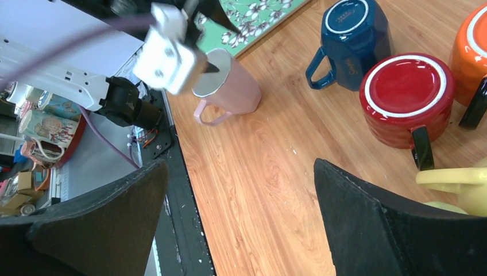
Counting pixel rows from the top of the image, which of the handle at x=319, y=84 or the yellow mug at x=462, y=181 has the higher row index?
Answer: the yellow mug
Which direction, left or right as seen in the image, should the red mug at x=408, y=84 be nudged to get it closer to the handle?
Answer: left
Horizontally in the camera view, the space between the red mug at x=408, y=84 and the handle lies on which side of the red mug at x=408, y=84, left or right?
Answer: left
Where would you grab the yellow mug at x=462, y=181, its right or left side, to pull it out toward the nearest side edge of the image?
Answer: right
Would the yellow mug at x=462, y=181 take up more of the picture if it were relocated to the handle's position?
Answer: no
